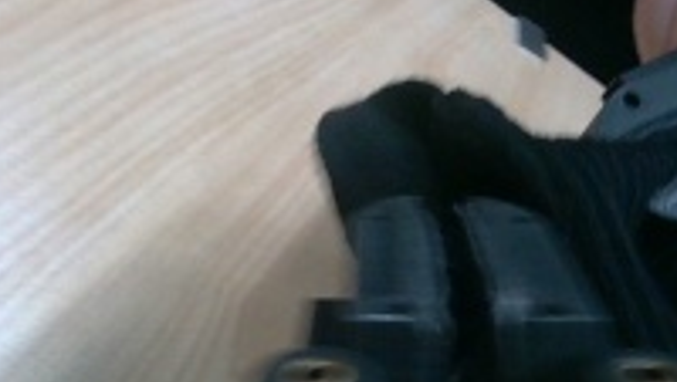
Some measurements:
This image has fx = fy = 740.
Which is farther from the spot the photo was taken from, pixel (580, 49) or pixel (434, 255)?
Pixel (580, 49).
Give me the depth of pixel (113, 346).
17.6 cm.
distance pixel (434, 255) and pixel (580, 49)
49.2 cm.
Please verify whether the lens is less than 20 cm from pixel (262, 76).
No.
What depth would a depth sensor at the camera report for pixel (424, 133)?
14.0 cm.
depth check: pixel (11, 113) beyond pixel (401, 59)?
No.
